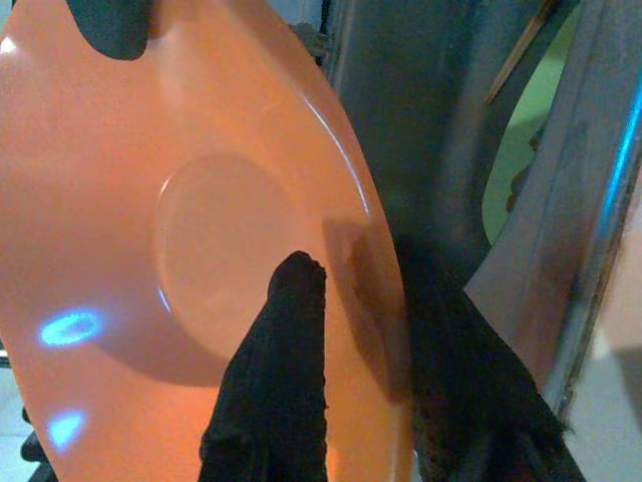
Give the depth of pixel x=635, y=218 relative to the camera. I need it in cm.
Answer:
9.8 cm
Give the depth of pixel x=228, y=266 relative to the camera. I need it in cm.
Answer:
16.8 cm
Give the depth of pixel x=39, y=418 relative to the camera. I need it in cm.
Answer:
18.8 cm
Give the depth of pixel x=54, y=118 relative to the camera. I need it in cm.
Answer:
16.2 cm
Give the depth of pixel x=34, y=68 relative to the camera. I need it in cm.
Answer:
14.7 cm
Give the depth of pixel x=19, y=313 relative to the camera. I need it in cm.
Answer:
18.7 cm
